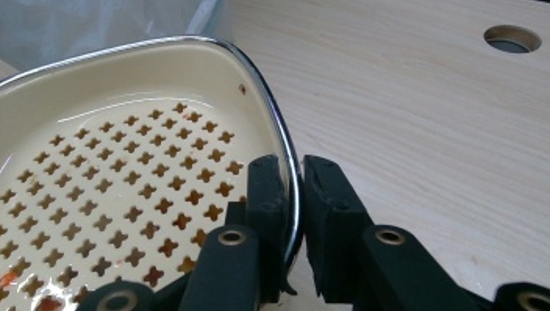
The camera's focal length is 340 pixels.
the spot at pixel (x=175, y=3) z-depth: 24.3 centimeters.
distance from camera to the spot at pixel (x=449, y=233): 22.8 centimeters.
camera distance the spot at pixel (x=500, y=7) minus the spot at pixel (x=319, y=214): 31.2 centimeters.
farthest of the spot at pixel (x=67, y=205) and the spot at pixel (x=38, y=33): The spot at pixel (x=38, y=33).
the spot at pixel (x=339, y=307) distance from lens: 20.4 centimeters.
distance from the spot at pixel (x=319, y=214) to the spot at pixel (x=339, y=307): 15.1 centimeters.
straight-line distance the spot at pixel (x=449, y=233) to the spot at pixel (x=500, y=7): 30.3 centimeters.
the spot at pixel (x=67, y=205) → the spot at pixel (x=175, y=3) length: 17.1 centimeters.
